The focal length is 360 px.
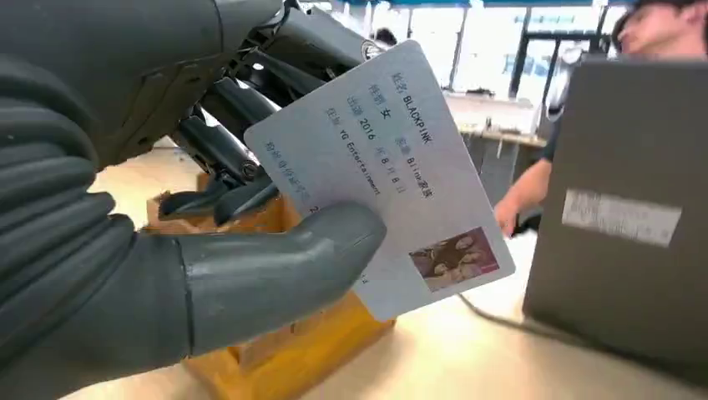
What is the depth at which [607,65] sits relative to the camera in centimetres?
26.6

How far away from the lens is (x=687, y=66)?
0.244 metres

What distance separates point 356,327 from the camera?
11.99 inches

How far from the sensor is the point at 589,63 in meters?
0.272

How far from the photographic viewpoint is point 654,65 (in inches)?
9.92

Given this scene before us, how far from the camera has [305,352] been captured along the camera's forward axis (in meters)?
0.262

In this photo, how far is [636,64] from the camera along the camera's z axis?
257 millimetres

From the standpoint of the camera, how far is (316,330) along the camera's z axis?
263 mm
